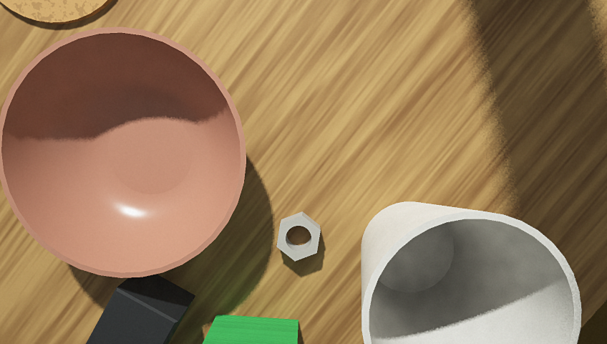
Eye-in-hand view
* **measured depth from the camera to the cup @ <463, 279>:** 25.2 cm
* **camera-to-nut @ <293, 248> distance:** 26.4 cm
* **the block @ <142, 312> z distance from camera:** 23.7 cm
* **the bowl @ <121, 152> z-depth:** 26.5 cm
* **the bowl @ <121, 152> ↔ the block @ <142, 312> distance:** 10.0 cm
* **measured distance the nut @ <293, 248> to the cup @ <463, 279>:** 10.6 cm
